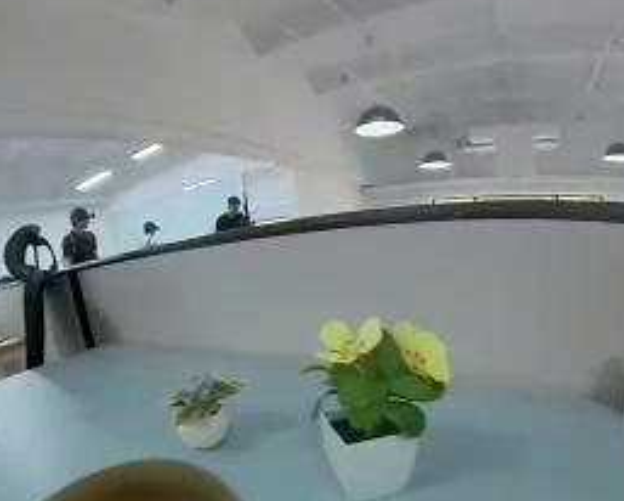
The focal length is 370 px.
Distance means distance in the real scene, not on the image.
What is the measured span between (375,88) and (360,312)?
4973mm

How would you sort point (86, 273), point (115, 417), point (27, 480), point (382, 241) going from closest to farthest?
point (27, 480), point (115, 417), point (382, 241), point (86, 273)

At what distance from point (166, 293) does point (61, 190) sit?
4.774m

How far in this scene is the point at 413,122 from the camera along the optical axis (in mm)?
5579

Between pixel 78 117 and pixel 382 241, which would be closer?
pixel 382 241

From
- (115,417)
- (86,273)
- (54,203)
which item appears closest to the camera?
(115,417)

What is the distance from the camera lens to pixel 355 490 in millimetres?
260

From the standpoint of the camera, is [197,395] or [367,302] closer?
[197,395]

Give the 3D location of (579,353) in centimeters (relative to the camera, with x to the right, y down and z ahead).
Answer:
(37.8, 11.7, 45.1)

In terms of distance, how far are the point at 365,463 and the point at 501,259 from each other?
371 mm

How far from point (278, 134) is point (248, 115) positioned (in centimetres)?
50.0

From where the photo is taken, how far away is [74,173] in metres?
4.517

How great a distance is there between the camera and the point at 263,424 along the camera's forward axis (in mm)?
419

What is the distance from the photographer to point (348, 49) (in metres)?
4.351

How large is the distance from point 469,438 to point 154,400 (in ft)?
1.521

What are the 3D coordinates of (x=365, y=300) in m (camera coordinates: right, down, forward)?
(0.089, 0.080, 0.610)

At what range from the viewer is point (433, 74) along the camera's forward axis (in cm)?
463.0

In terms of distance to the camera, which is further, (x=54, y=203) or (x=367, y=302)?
(x=54, y=203)

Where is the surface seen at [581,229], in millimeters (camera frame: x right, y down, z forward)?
(355, -48, 455)

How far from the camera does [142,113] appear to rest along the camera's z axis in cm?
319.8

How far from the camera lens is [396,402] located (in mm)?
249

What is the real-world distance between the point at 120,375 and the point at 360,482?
58.6cm

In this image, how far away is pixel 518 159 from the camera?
197.11 inches
